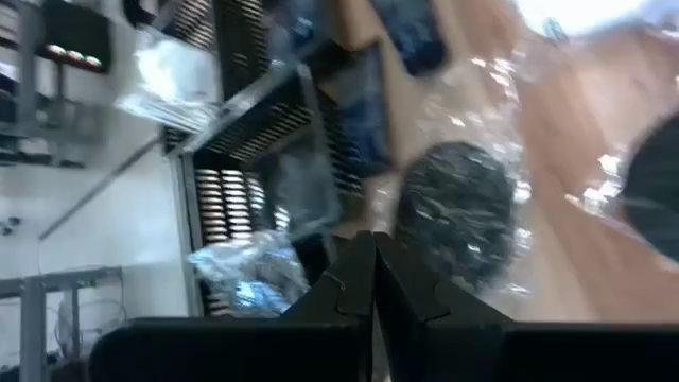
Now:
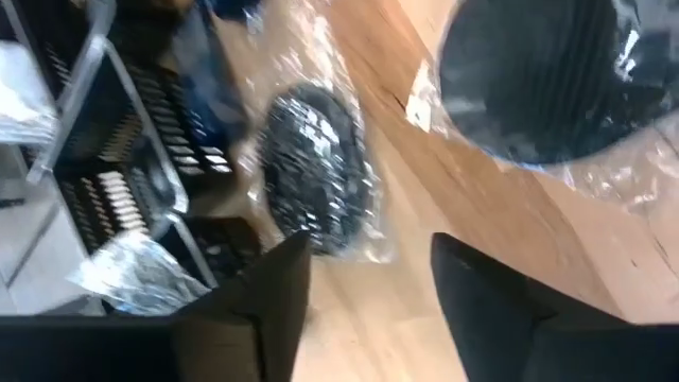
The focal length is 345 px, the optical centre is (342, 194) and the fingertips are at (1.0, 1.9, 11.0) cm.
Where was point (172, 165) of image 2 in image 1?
[332, 183]
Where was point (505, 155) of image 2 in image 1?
[676, 257]
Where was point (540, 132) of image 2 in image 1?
out of view
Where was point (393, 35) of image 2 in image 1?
[574, 126]
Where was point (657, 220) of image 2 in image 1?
out of view
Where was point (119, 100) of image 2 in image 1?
[278, 113]
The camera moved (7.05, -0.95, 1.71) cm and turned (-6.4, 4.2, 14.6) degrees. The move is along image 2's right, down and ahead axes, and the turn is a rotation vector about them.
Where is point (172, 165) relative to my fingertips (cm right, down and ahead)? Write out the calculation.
Same point in image 1: (332, 183)
Lens distortion: small
Without the rotation = (332, 183) rotated by (6.4, -4.2, -14.6) degrees = (299, 151)
Disparity in x = 299 - 172 = 127 px
Pixels from centre = 299 - 342 = -43 px
Depth = (focal length * move right - pixels from centre * move ahead) / disparity = (345 * 7.05 - (-43) * 1.71) / 127 = (2432.25 - (-73.53)) / 127 = 2505.78 / 127 = 19.7 cm
Right of the camera = (x - centre x) * depth / focal length = (172 - 342) * 19.7 / 345 = -9.7 cm
Down from the camera = (y - centre y) * depth / focal length = (165 - 194) * 19.7 / 345 = -1.7 cm
Offset = (right, down, depth) - fingertips = (-9.7, -1.7, 19.7) - (1.0, 1.9, 11.0) = (-10.7, -3.6, 8.7) cm
Between the fingers? no
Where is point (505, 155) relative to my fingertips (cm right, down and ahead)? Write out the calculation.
Same point in image 1: (676, 257)
Lens distortion: small
Without the rotation = (676, 257) rotated by (6.4, -4.2, -14.6) degrees = (630, 138)
Disparity in x = 630 - 505 = 125 px
Pixels from centre = 630 - 342 = 288 px
Depth = (focal length * move right - pixels from centre * move ahead) / disparity = (345 * 7.05 - 288 * 1.71) / 125 = (2432.25 - 492.48) / 125 = 1939.77 / 125 = 15.5 cm
Right of the camera = (x - centre x) * depth / focal length = (505 - 342) * 15.5 / 345 = 7.3 cm
Down from the camera = (y - centre y) * depth / focal length = (155 - 194) * 15.5 / 345 = -1.8 cm
Offset = (right, down, depth) - fingertips = (7.3, -1.8, 15.5) - (1.0, 1.9, 11.0) = (6.3, -3.7, 4.5) cm
Between the fingers? no
